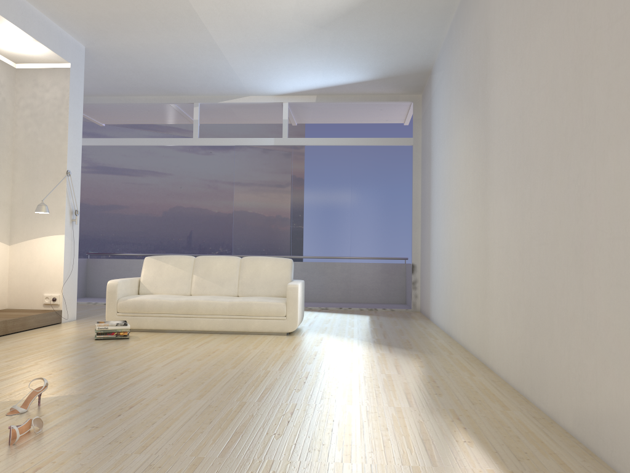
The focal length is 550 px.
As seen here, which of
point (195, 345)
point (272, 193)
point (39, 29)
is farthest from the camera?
point (272, 193)

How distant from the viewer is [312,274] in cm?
910

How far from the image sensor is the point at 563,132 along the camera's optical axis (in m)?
2.83

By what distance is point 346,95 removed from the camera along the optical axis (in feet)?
30.0

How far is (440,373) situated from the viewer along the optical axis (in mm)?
4076

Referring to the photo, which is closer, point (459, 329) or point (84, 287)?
point (459, 329)

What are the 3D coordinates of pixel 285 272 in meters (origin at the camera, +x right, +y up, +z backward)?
(-0.35, -0.43, -6.57)

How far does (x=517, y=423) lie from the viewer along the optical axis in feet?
9.35

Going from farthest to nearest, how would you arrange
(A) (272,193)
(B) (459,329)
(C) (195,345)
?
1. (A) (272,193)
2. (B) (459,329)
3. (C) (195,345)

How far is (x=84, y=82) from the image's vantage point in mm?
8695

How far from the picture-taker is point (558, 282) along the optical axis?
113 inches

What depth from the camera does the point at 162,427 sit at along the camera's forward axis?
2.70m

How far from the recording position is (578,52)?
2.64 meters

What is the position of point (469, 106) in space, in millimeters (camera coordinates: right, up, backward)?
(1471, 1242, -5207)

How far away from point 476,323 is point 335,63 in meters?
4.45

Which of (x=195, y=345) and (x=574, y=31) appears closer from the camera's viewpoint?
(x=574, y=31)

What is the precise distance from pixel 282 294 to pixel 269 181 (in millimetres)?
3196

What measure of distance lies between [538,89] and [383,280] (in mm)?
6018

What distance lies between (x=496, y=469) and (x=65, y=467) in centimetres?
173

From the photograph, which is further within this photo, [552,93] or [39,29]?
[39,29]

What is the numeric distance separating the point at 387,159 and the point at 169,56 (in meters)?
3.78

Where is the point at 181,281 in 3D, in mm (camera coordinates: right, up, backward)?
(-1613, -548, -6608)

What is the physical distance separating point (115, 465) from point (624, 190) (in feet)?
7.60
